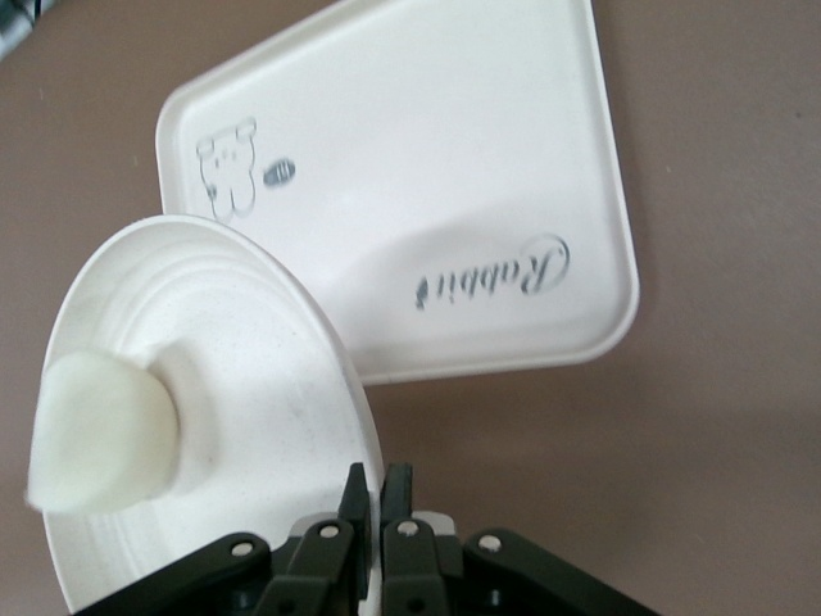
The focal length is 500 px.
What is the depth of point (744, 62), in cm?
20.9
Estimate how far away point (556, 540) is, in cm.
24.9
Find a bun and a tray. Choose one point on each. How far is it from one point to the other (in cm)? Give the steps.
Bun: pixel (101, 435), depth ≈ 21.6 cm
Tray: pixel (422, 167), depth ≈ 27.8 cm
Difference in the image plane ≈ 19.6 cm
Depth difference = 27.8 − 21.6 = 6.2 cm
Total distance = √(difference in the image plane² + depth difference²) = √(19.6² + 6.2²) = 20.6 cm
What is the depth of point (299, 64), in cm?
31.6
